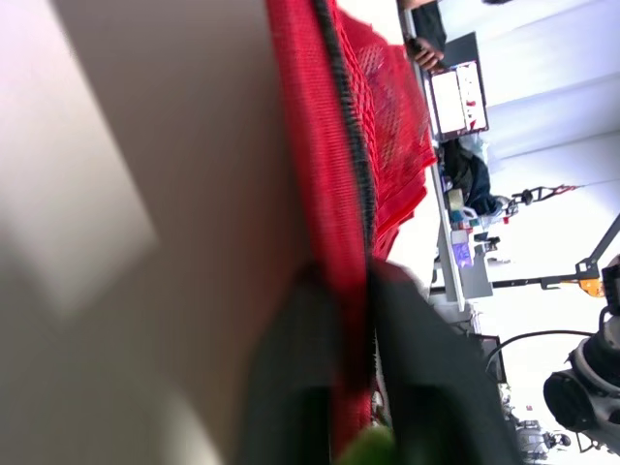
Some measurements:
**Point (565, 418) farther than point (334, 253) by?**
approximately 302 mm

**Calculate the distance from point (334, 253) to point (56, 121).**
approximately 63 mm

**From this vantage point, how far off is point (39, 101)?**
approximately 74 mm

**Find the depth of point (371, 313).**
approximately 80 mm

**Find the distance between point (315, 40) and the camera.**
approximately 81 mm

